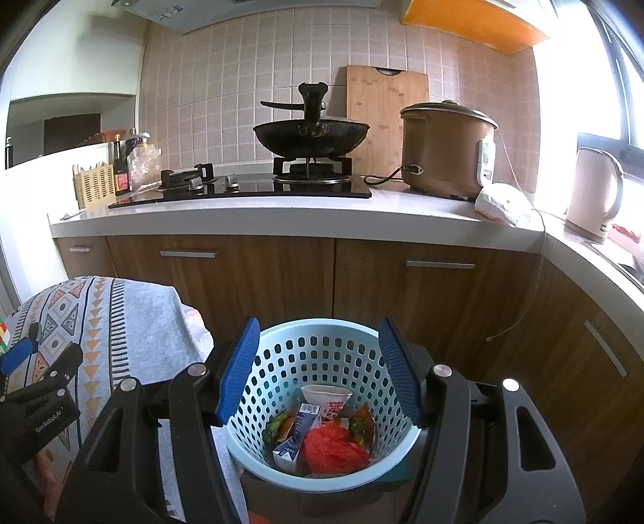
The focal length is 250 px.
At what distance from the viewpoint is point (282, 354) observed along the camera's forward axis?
1.264 feet

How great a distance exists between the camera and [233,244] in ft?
1.438

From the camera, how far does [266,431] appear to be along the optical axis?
0.363m

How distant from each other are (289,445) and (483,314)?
47.2 centimetres

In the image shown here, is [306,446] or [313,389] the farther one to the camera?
[313,389]

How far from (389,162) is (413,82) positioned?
34.7 centimetres

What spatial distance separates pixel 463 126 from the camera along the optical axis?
43.0 cm

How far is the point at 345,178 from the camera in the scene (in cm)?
62.5

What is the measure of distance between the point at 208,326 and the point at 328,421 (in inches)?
13.88

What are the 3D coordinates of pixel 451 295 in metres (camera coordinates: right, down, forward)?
(0.261, 0.066, 0.448)

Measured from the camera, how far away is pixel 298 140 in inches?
19.87

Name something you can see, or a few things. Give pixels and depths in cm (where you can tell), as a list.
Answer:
- rice cooker (447, 149): 47.8 cm
- red wrapper (334, 448): 30.7 cm
- light blue perforated basket (322, 478)
- small carton (296, 437): 32.6 cm
- wok (312, 137): 49.1 cm
- white cup (327, 399): 41.2 cm

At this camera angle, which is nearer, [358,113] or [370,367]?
[370,367]

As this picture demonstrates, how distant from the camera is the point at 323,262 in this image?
1.446 feet

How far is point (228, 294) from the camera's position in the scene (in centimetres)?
49.4

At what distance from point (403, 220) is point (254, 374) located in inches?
13.23

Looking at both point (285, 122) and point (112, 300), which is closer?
point (112, 300)

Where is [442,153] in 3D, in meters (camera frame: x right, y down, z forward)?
(0.284, -0.255, 0.489)
